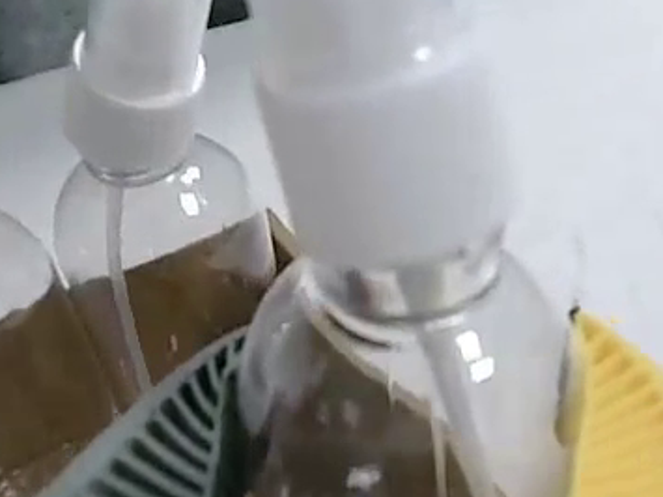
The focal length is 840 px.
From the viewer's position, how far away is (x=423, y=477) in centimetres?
9.7

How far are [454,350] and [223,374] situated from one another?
3.8 cm

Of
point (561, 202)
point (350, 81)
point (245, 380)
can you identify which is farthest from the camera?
point (561, 202)

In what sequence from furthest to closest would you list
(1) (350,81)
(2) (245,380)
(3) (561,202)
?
(3) (561,202) → (2) (245,380) → (1) (350,81)

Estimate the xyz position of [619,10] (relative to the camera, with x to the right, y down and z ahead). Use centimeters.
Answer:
(13.9, -11.5, 39.6)

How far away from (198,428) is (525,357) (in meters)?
0.04

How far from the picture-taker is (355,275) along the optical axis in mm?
89

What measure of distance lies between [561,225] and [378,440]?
0.688 ft

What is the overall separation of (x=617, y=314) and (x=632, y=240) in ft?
0.12

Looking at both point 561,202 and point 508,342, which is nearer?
point 508,342

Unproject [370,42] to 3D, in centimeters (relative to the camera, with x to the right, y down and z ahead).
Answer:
(0.4, -1.8, 7.5)

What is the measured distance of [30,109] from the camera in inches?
15.20

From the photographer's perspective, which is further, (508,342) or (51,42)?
(51,42)

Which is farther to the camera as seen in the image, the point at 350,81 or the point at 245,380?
the point at 245,380

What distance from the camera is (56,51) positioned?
0.40 m

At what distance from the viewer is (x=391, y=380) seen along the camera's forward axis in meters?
0.09

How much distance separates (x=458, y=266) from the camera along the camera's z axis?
0.294 ft

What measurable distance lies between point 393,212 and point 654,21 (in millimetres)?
351

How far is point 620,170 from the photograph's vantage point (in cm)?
30.8

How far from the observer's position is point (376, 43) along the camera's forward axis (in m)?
0.07

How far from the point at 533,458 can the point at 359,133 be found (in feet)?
0.15

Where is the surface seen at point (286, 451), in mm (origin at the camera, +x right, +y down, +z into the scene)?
(-5, 25, 105)

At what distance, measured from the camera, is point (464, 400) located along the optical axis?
9.4 centimetres
